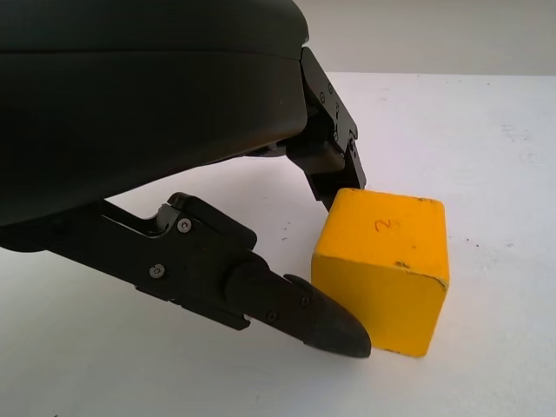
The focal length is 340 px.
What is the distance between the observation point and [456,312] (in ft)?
0.524
